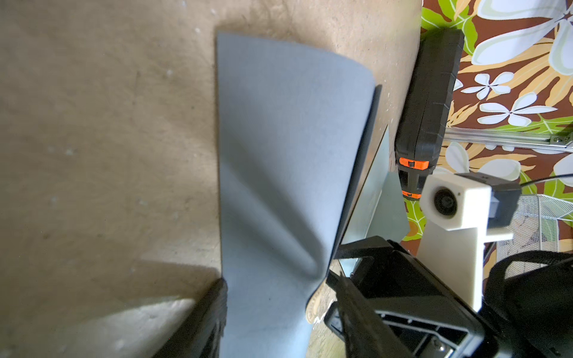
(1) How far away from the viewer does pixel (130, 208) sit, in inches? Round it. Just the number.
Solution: 2
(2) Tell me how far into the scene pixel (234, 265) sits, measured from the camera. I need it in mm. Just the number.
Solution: 99
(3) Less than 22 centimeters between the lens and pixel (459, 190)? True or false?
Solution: True
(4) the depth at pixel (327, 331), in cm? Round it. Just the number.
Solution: 28
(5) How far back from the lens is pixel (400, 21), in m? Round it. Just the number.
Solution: 0.27
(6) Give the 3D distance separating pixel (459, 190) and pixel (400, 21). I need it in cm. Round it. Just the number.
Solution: 25
